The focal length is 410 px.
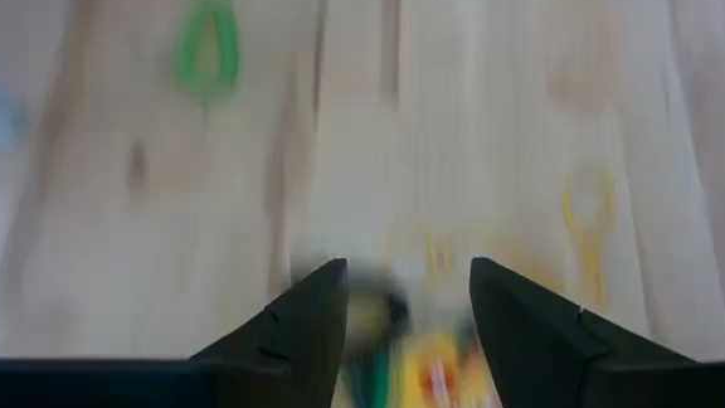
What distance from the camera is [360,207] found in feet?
0.67

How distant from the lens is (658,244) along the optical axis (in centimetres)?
21.3

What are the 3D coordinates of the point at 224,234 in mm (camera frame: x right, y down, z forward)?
(-64, 14, 193)

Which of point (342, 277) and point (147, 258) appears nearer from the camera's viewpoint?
point (342, 277)

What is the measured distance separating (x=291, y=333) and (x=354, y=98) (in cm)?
17.1

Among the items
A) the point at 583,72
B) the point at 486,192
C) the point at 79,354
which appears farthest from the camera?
the point at 583,72

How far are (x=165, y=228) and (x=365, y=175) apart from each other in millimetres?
98

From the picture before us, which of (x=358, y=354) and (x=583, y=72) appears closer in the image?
(x=358, y=354)

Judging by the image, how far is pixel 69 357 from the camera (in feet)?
0.57

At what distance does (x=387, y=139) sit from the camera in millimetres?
214

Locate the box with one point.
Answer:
[437,377]

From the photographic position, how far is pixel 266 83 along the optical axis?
21.5 cm

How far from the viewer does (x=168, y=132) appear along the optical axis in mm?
203

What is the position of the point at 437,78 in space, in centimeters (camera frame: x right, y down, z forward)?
(4.2, -7.0, 22.6)

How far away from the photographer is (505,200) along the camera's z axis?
0.21 m

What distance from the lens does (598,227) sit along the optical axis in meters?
0.21

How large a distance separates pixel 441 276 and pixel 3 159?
0.697 feet

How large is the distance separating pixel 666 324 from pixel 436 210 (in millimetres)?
131
